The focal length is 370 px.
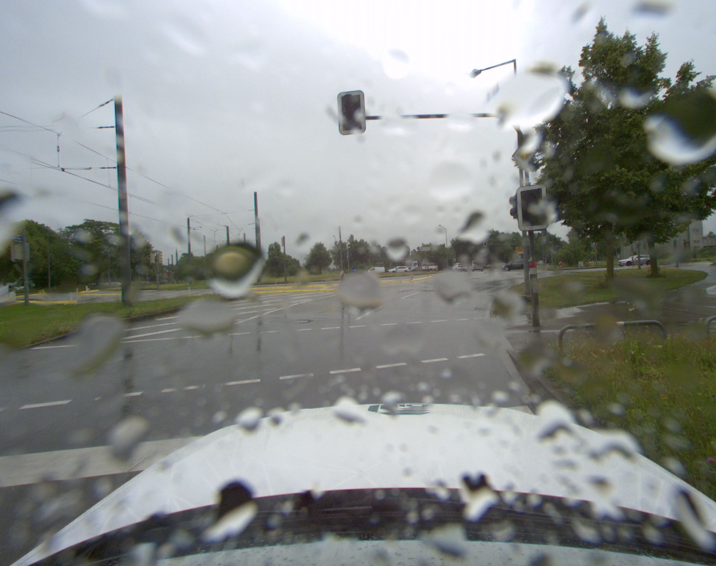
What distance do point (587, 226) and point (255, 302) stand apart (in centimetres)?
2153

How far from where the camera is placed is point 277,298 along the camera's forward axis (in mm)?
17994

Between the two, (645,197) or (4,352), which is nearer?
(4,352)

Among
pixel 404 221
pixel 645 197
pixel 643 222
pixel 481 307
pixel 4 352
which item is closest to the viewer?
pixel 4 352

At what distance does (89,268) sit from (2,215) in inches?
936

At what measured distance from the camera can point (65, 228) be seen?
7807 cm

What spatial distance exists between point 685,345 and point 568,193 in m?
13.9

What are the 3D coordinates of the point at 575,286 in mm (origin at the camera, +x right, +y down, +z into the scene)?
(11113, 160, 17758)

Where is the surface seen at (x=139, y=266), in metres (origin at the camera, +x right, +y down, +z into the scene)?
(-43.12, -3.43, 78.14)

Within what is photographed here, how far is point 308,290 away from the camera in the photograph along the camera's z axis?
73.5 feet

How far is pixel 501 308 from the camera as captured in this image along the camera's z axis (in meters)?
11.0

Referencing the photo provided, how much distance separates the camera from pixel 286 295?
19.3 m

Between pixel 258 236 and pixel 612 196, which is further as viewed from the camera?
pixel 258 236

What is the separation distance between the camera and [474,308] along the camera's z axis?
40.1 feet

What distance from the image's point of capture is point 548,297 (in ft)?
42.0

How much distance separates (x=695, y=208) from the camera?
1866cm

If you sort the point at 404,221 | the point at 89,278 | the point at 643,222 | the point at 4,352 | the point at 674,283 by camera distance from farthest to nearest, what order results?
1. the point at 89,278
2. the point at 404,221
3. the point at 643,222
4. the point at 674,283
5. the point at 4,352

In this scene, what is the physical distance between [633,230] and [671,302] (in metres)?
16.5

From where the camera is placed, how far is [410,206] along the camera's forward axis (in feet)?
146

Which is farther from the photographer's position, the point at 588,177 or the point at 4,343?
the point at 588,177

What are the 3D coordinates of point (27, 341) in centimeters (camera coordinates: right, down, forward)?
(-682, 117, 848)

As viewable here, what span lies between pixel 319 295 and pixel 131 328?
9.46 meters

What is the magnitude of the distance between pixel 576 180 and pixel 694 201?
8691 millimetres
